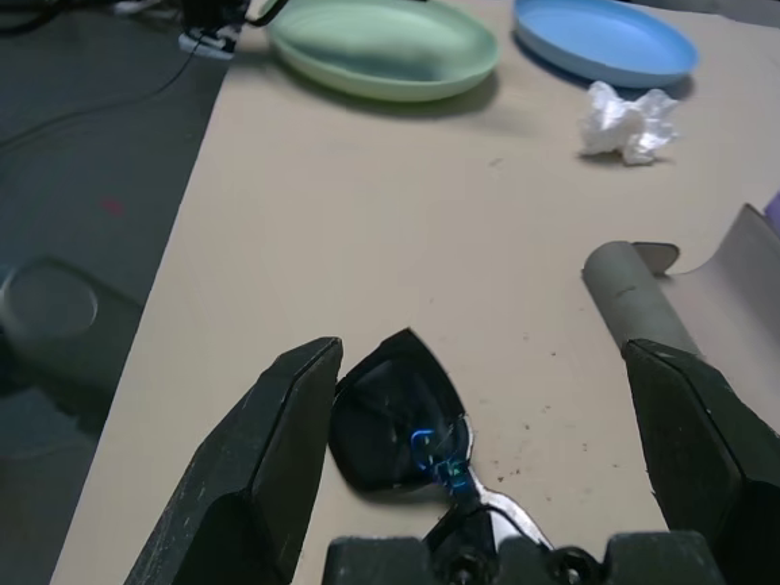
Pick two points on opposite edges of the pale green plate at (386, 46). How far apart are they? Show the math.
Actual size ≈ 17.5 cm
Edges: (270, 25), (493, 66)
Size in pixels = sqrt((493 - 270)^2 + (66 - 25)^2) = 227 px
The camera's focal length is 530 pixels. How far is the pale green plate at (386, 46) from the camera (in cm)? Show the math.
Depth = focal length * actual size / size in pixels = 530 * 17.5 / 227 = 40.9 cm
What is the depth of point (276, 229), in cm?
26.4
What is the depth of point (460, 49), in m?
0.456
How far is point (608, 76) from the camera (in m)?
0.450
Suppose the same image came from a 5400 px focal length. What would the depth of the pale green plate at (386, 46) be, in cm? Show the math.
Depth = focal length * actual size / size in pixels = 5400 * 17.5 / 227 = 416.3 cm
